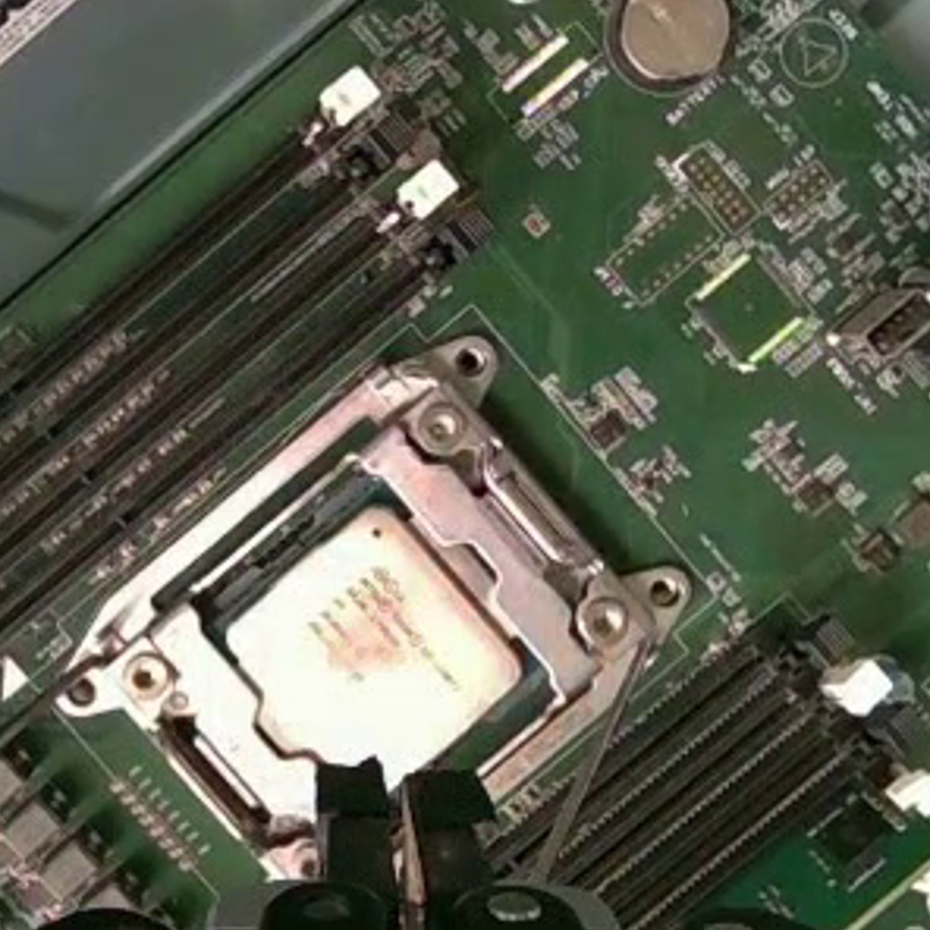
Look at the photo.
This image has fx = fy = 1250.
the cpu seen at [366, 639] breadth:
0.043 meters
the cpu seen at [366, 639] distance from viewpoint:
0.221 meters
